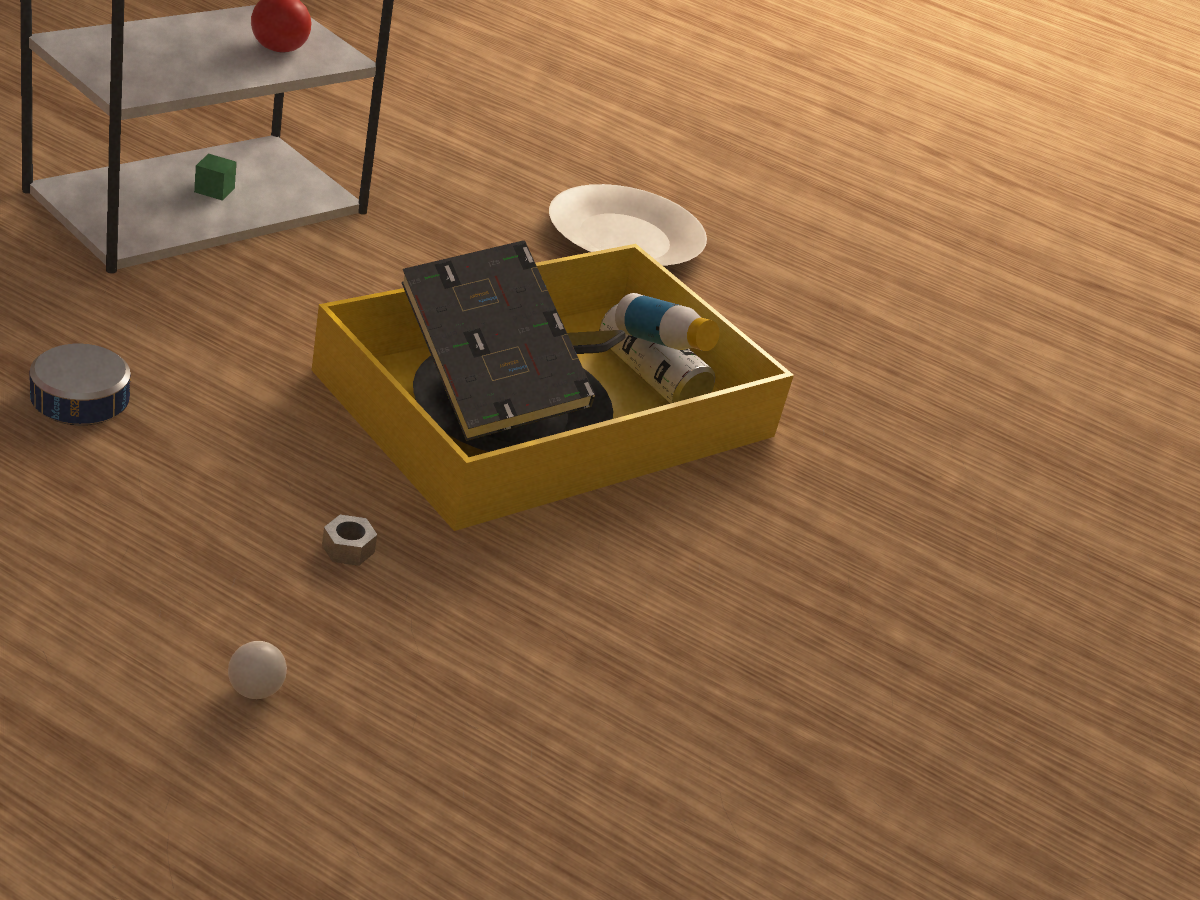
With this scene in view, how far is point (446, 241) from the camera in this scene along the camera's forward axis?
1.834m

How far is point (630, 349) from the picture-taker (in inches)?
65.37

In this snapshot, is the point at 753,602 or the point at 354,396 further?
the point at 354,396

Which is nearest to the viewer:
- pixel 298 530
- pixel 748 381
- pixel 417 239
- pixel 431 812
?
pixel 431 812

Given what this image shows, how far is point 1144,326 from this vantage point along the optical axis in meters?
1.998

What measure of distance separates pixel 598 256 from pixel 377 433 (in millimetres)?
352

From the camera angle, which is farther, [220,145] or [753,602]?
[220,145]

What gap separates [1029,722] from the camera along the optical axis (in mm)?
1377

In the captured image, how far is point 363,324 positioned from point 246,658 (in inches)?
18.33

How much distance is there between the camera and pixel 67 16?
210.8 cm

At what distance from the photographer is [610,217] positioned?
6.387ft

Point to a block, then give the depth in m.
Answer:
(215, 177), 1.774 m

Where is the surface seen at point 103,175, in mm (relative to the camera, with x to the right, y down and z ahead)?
(-537, -297, 1781)

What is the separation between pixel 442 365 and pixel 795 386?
1.409 feet

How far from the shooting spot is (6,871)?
1.066 m

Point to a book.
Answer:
(496, 339)

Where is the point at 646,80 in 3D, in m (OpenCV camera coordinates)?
(0.065, -0.517, 2.306)

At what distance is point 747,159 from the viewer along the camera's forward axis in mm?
2161

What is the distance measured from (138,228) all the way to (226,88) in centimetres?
18.3
